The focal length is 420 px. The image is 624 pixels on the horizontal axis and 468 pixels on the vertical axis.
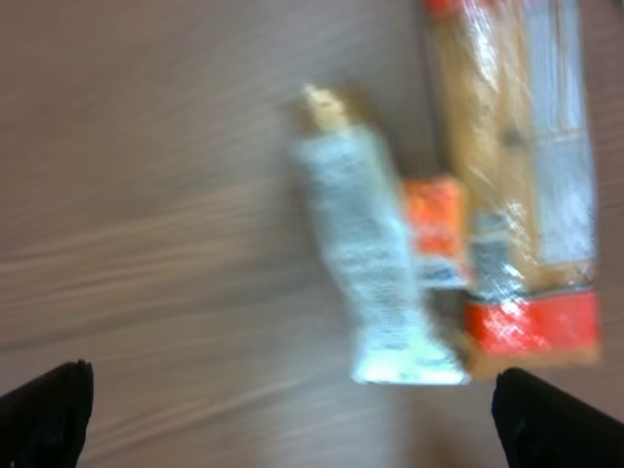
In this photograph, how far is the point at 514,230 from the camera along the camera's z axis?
25.5cm

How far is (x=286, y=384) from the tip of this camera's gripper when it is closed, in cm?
25.2

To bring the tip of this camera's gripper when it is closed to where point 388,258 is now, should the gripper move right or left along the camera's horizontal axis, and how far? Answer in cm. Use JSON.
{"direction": "right", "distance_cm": 5.0}

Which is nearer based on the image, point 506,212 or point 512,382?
point 512,382

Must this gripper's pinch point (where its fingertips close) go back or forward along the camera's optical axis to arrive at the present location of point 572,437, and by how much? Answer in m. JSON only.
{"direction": "back", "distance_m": 0.025}

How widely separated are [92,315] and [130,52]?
193 mm

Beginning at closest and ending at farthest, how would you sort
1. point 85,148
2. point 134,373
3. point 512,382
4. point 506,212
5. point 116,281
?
point 512,382
point 506,212
point 85,148
point 116,281
point 134,373

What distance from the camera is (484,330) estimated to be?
279mm

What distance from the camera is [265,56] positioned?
10.21 inches

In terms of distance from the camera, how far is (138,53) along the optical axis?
259 mm

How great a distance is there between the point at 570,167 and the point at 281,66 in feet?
0.594

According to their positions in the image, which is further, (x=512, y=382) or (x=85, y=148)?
(x=85, y=148)

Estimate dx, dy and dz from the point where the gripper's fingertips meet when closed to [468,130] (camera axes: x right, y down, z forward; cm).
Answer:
(9.3, -9.3, 14.8)

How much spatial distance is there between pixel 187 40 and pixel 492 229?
219 millimetres

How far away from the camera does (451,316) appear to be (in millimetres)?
289

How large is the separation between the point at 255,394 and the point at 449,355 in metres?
0.153

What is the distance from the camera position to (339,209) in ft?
0.857

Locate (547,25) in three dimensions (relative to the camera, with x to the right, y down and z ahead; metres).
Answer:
(0.122, -0.108, 0.221)

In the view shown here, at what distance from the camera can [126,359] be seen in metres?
0.327

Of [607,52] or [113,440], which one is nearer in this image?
[607,52]

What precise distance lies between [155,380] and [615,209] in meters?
0.357

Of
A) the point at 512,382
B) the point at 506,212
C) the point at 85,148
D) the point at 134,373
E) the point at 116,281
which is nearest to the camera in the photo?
the point at 512,382

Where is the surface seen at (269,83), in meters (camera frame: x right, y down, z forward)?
(-0.027, -0.095, 0.264)

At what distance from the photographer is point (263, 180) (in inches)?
11.12

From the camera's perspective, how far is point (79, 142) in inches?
10.85

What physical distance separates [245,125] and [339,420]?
24.2 centimetres

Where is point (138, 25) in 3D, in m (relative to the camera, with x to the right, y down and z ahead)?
(-0.107, -0.129, 0.254)
